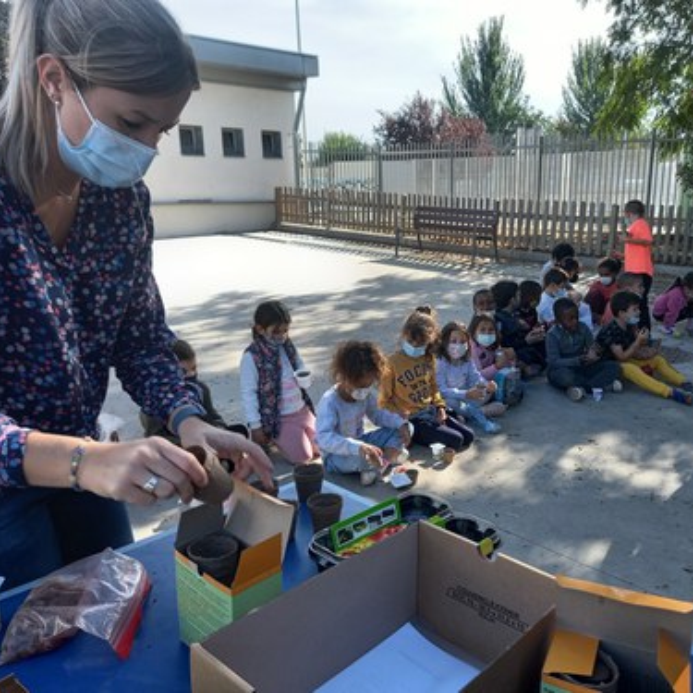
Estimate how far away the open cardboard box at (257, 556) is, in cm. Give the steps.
Endpoints: (237, 482), (213, 633)
Actual size ~ 30.6 cm
Size in pixels = sqrt((237 - 213)**2 + (633 - 482)**2) = 153 px
Focal length ~ 650 px
Distance from the camera = focal length * actual size / size in pixels = 650 * 30.6 / 153 = 130.0 cm
